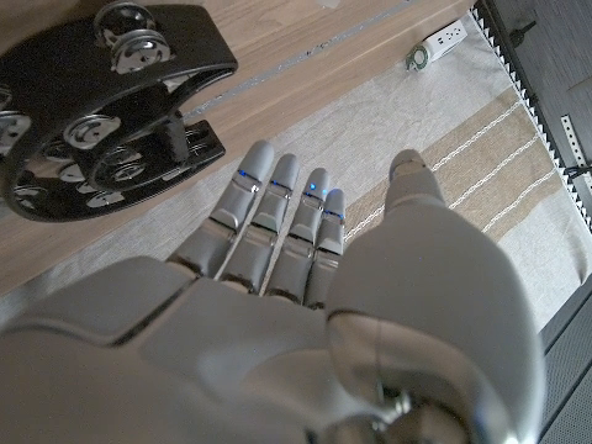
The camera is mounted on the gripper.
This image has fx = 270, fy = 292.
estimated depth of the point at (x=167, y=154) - 34 cm
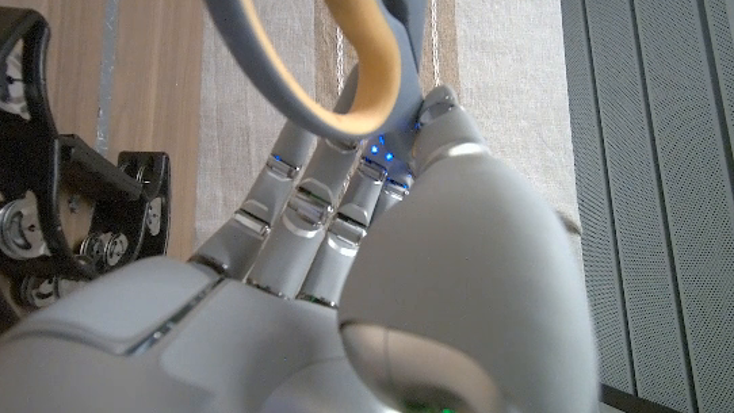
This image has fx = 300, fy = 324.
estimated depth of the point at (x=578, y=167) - 139 cm
